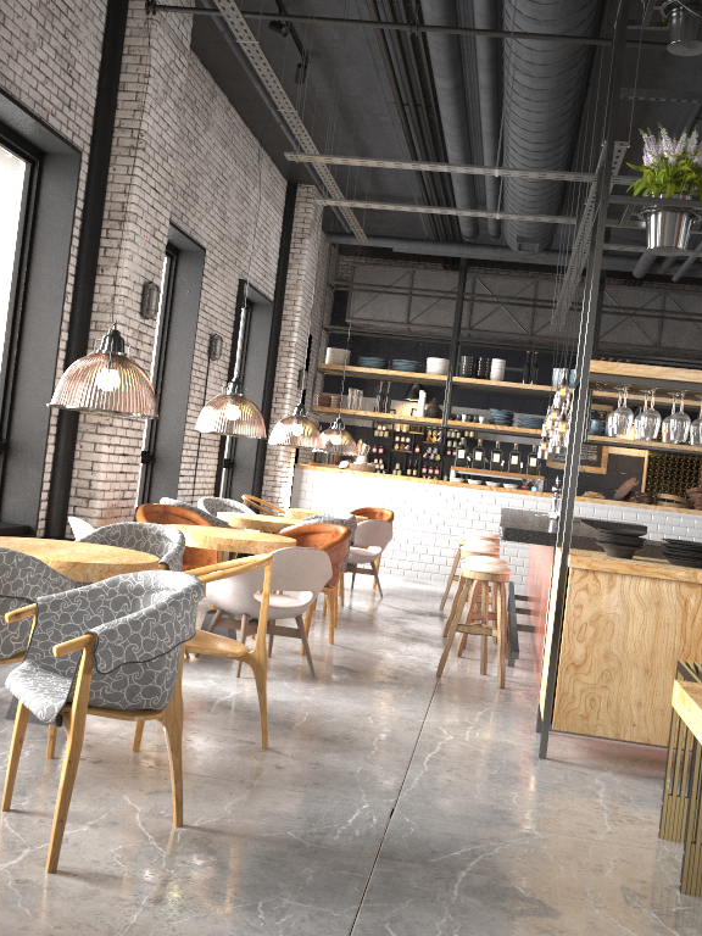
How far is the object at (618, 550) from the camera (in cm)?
570.4
